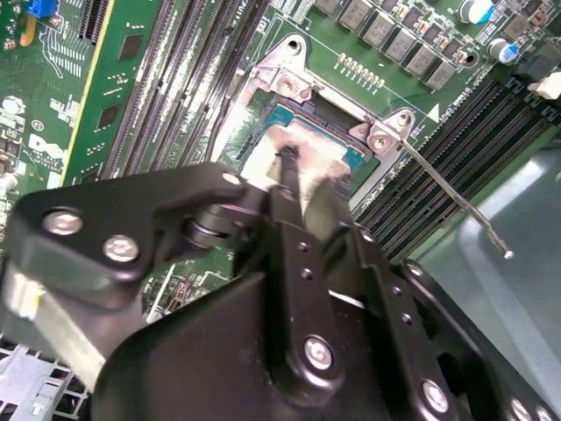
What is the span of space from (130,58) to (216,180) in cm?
6.2

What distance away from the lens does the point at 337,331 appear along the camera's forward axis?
0.230 feet

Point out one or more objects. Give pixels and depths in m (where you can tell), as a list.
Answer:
- locking lever [474,213]
- cpu [276,140]: 0.150 m

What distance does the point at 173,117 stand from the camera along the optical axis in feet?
0.491

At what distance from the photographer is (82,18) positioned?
122 mm

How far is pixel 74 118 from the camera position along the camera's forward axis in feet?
0.505

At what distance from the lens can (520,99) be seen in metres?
0.140

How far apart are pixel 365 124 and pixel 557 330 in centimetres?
10.5

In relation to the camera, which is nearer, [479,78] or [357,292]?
[357,292]

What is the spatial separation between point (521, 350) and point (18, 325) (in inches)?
6.23

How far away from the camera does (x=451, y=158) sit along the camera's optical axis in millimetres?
156

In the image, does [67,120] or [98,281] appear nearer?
[98,281]

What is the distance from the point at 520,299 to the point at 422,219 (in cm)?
5.5

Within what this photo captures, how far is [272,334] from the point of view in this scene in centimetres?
6.9

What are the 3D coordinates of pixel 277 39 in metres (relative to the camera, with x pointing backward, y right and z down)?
(-0.132, -0.001, -0.065)

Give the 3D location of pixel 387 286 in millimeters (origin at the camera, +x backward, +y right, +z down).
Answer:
(-95, 29, 21)

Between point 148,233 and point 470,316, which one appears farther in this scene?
point 470,316

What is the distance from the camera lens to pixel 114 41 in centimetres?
11.0
